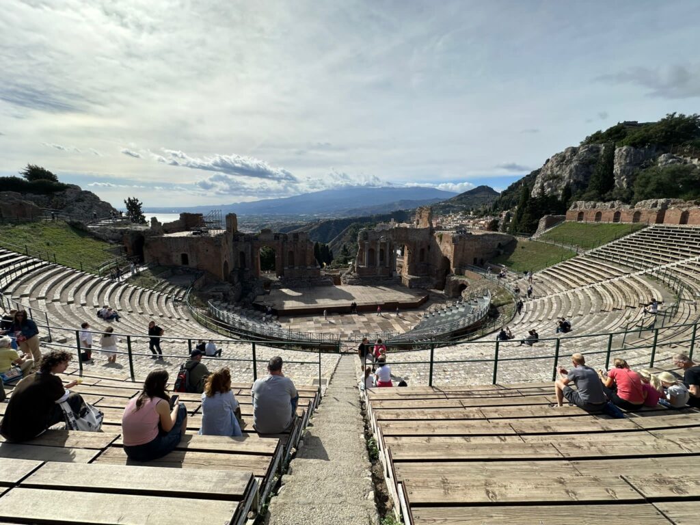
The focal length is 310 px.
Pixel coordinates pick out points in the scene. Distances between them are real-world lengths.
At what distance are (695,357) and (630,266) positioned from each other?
49.9ft

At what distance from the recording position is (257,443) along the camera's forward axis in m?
3.79

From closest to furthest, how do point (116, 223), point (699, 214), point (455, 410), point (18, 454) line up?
point (18, 454)
point (455, 410)
point (699, 214)
point (116, 223)

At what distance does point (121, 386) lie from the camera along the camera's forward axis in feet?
20.6

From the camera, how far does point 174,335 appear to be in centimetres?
1449

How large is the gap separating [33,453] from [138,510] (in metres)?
2.10

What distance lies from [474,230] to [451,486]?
44.6 meters

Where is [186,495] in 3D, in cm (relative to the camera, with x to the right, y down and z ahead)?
(-136, 195, 263)

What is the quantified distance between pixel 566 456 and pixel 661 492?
2.69 feet

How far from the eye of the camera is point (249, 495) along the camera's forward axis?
2770mm

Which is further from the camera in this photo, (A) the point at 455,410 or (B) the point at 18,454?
(A) the point at 455,410

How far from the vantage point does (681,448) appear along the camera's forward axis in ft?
12.3

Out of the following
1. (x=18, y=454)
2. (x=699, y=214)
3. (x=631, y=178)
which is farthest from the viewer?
(x=631, y=178)

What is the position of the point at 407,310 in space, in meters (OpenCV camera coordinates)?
(5.23, 4.36, 28.48)

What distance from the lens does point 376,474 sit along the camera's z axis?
4.48m

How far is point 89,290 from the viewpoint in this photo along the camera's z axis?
18.3 m

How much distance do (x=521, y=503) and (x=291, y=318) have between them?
23430mm

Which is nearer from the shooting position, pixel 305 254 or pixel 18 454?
pixel 18 454

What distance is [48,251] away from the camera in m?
22.1

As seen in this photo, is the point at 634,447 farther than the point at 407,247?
No

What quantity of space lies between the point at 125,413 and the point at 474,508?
3655 millimetres

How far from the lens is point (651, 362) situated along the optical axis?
7.65 meters

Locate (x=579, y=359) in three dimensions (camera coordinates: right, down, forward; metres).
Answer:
(4.11, 1.75, 5.64)
